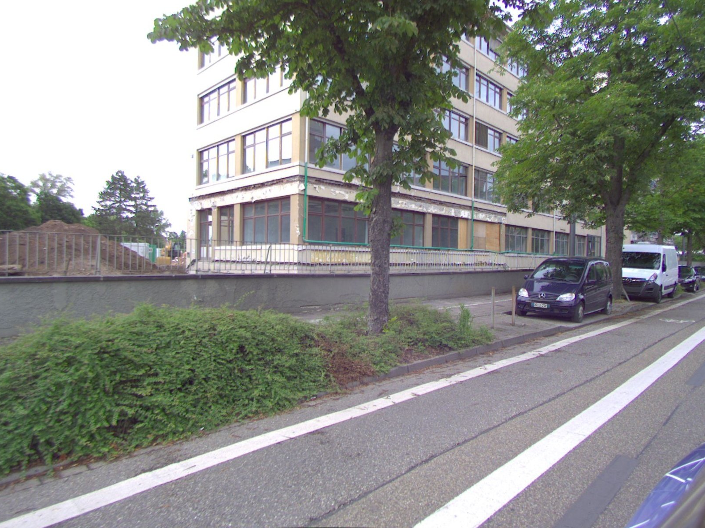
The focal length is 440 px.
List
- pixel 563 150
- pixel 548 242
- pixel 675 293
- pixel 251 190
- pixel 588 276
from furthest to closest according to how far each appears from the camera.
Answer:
pixel 548 242 > pixel 251 190 > pixel 675 293 > pixel 563 150 > pixel 588 276

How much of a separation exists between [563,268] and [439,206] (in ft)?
61.1

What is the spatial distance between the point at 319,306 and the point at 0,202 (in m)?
76.7

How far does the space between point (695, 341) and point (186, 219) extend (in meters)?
30.0

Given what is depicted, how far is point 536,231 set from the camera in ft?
148

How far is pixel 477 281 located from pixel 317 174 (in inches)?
410

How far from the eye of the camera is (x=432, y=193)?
31379 mm

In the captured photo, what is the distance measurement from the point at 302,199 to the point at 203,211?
12.7 m

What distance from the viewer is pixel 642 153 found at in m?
16.1

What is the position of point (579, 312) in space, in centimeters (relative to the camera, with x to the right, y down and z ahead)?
(606, 124, 1208)

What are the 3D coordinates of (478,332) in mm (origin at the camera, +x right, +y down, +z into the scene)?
(2401, 1271, 8547)

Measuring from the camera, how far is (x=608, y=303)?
1405 cm

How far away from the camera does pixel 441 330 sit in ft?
25.8

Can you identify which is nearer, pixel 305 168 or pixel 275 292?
pixel 275 292

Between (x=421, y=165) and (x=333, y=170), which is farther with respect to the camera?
(x=333, y=170)

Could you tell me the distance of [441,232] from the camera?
37.5 meters

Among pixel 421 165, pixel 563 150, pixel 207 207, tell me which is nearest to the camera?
pixel 421 165

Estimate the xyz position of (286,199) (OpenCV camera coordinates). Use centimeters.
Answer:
(-368, -340, 2380)

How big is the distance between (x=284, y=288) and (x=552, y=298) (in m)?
7.21

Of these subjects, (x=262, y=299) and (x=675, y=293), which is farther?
(x=675, y=293)

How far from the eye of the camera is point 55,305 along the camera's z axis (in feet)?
23.8

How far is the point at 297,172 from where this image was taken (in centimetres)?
2261

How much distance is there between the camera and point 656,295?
735 inches
